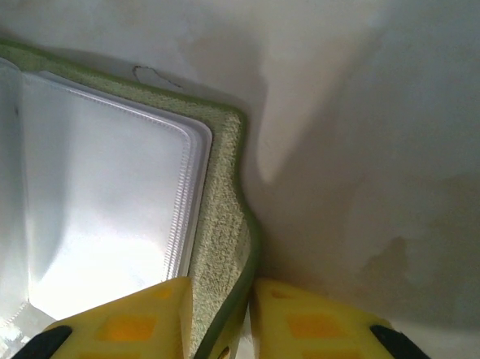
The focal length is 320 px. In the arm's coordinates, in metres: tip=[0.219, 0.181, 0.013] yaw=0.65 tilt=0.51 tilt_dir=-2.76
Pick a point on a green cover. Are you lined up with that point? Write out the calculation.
Green cover: pixel (225, 250)
Where the gripper would land: (226, 287)
Offset right in the picture ≈ 0.000 m
Offset up in the picture ≈ 0.013 m
Picture right, in the arm's axes = (cos(yaw), sin(yaw)) = (cos(0.65), sin(0.65)) = (0.796, 0.605)
Picture up, in the arm's axes = (-sin(yaw), cos(yaw)) = (-0.605, 0.796)
Move = offset right × picture right + offset up × picture up = 0.000 × (0.796, 0.605) + 0.013 × (-0.605, 0.796) = (-0.008, 0.010) m
New position = tip + move = (0.219, 0.181) + (-0.008, 0.010) = (0.211, 0.191) m
Distance to move = √((-0.008)² + 0.010²) = 0.013 m
Lined up (within 0.02 m)? 0.013 < 0.02, so yes
